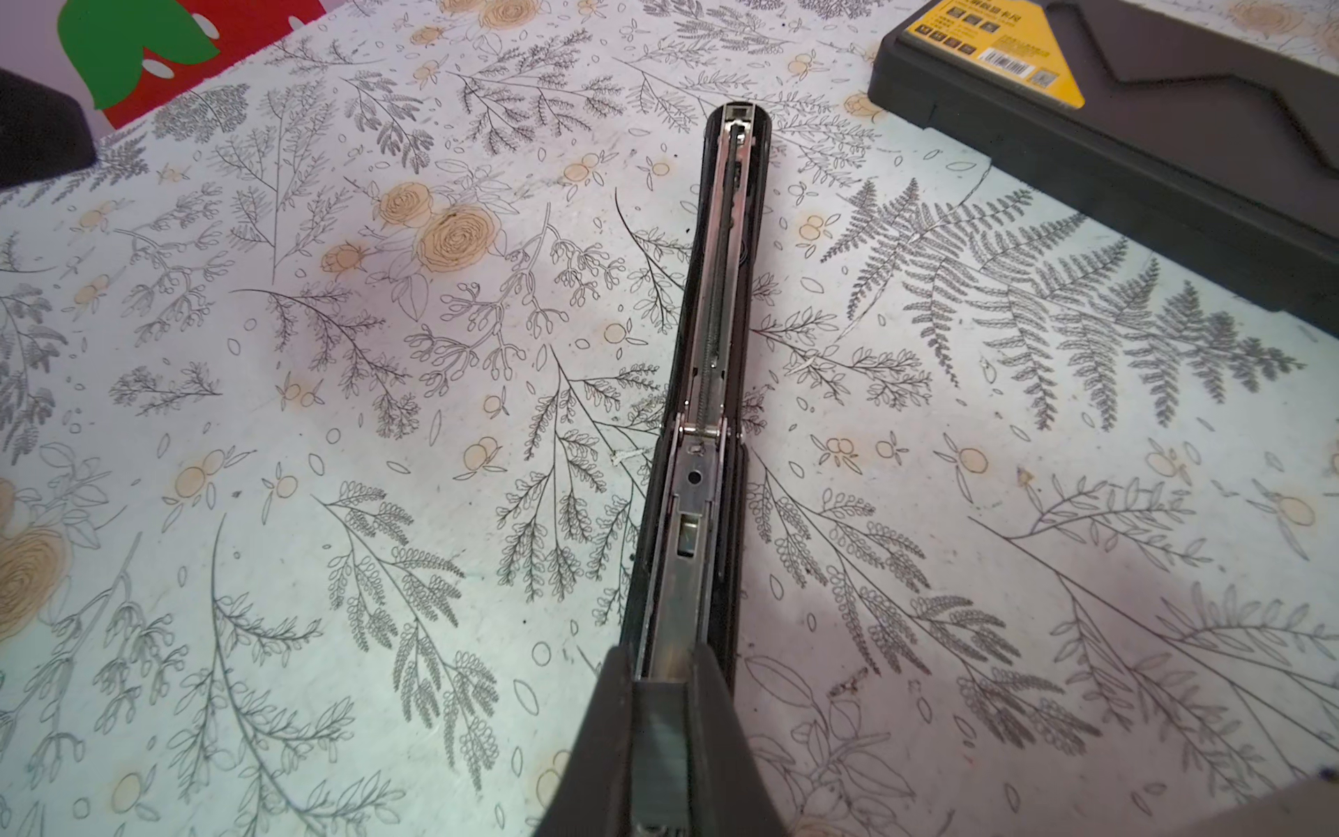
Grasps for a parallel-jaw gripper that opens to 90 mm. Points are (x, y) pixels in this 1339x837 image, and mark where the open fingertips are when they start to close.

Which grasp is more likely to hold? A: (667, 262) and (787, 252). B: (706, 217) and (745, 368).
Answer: A

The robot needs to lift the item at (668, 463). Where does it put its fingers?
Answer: [[654, 334], [778, 343]]

